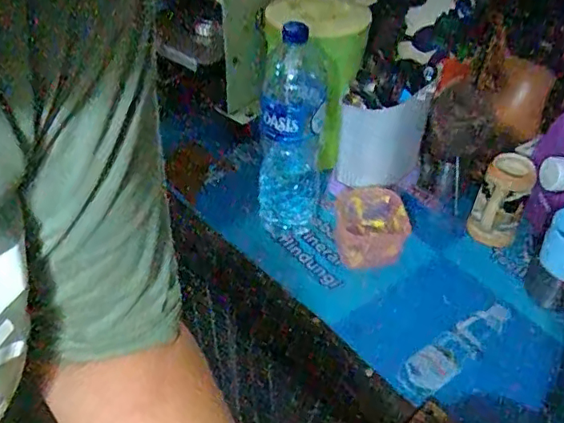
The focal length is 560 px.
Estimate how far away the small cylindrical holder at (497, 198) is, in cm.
80.9
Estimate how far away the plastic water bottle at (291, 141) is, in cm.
76.2
